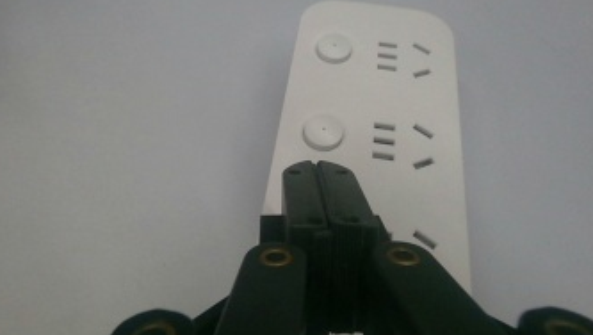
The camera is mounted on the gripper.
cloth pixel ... not in frame
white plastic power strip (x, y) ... <421, 97>
